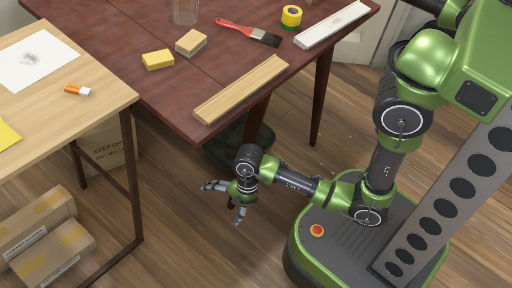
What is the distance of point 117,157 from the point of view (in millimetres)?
1957

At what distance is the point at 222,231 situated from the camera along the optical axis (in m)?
1.880

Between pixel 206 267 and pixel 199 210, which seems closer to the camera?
pixel 206 267

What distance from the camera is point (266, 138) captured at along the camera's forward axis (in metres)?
2.057

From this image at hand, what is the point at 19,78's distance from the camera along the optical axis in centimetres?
117.5

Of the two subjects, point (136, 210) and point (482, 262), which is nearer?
point (136, 210)

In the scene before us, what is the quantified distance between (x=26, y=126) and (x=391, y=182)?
868 millimetres

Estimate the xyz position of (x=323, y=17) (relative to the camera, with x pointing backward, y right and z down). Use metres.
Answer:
(-1.607, 0.228, -0.428)

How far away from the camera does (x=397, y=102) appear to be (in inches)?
36.11

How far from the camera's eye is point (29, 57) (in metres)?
1.224

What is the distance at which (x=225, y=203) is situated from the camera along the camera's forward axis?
196.2 cm

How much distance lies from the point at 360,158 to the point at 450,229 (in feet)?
3.242

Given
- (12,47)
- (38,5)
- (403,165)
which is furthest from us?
(403,165)

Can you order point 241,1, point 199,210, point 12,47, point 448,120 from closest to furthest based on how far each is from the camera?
point 12,47 < point 241,1 < point 199,210 < point 448,120

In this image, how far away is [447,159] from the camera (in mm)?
2278

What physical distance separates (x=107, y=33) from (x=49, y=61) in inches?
9.39

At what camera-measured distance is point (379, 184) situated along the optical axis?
45.35 inches

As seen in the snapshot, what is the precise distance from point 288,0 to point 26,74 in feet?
2.901

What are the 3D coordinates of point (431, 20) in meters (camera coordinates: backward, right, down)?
(-2.329, 0.861, -0.606)

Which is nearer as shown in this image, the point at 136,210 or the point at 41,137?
the point at 41,137

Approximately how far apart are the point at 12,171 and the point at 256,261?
103.7 centimetres

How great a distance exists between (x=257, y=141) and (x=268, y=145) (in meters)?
0.052

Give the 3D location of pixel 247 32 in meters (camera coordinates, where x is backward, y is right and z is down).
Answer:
(-1.479, -0.026, -0.347)
